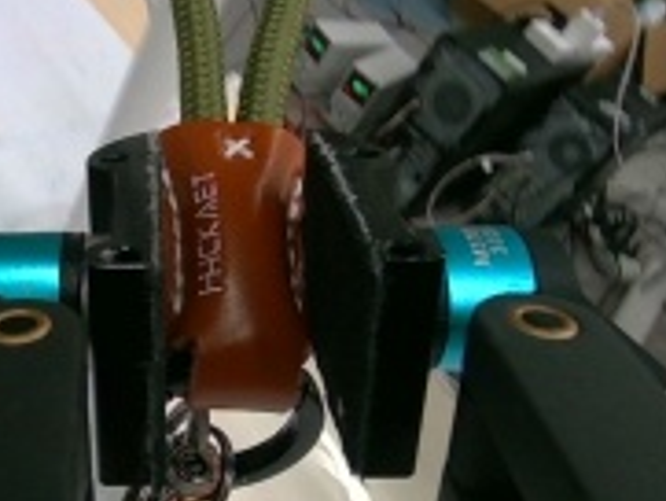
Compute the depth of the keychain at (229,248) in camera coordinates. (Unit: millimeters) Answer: Around 100mm.
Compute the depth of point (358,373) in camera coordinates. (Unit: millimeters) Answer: Around 88mm.
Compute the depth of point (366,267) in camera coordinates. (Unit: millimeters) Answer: Around 84mm.
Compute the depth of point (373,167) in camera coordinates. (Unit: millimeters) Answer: Around 97mm.
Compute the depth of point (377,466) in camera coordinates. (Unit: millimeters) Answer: Around 90mm.
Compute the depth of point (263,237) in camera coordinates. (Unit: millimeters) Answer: Around 101mm.
